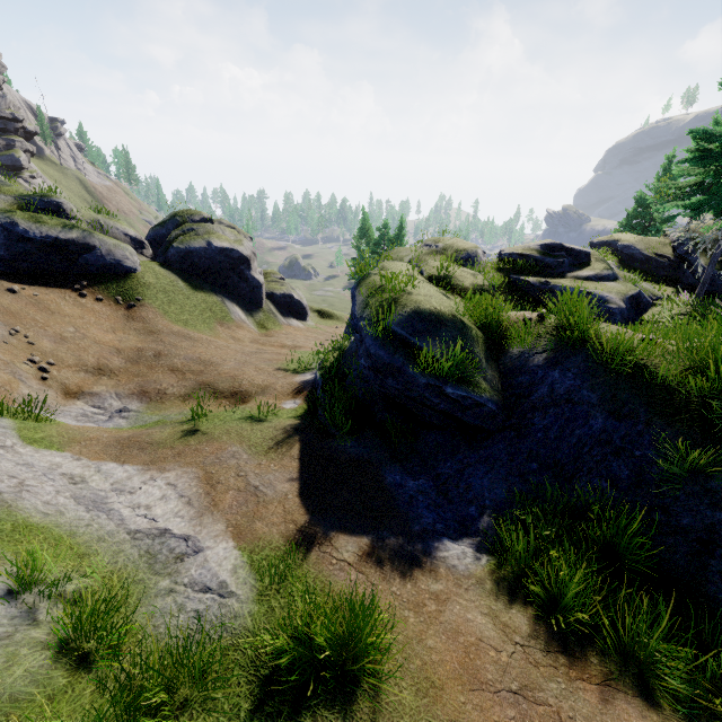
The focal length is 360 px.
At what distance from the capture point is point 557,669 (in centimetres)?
400

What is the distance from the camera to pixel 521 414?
22.0 feet

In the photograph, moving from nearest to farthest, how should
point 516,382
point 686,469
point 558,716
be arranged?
point 558,716 < point 686,469 < point 516,382

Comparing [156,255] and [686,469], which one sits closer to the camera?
[686,469]

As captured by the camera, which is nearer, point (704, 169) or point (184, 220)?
point (704, 169)

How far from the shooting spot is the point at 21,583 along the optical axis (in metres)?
3.99

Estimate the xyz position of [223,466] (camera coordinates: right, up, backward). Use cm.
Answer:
(-266, -205, -701)

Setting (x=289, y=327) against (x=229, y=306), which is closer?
(x=229, y=306)

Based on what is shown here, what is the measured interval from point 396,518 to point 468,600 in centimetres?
160

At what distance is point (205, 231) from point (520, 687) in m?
22.4

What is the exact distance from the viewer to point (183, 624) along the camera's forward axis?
4281mm

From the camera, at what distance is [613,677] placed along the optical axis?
3877 millimetres

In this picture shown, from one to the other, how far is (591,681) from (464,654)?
131cm

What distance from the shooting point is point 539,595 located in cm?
467

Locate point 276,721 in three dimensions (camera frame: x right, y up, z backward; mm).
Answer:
(-810, -3475, -3480)

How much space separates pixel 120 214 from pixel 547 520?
92.9 meters

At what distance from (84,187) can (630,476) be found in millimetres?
94742

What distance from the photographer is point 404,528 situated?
580cm

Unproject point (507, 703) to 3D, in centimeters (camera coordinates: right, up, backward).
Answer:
(151, -354, -373)

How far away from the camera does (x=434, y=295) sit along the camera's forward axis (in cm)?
861

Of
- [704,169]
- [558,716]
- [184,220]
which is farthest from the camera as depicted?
[184,220]

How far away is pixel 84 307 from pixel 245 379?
25.3 ft

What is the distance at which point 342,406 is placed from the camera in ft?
30.0
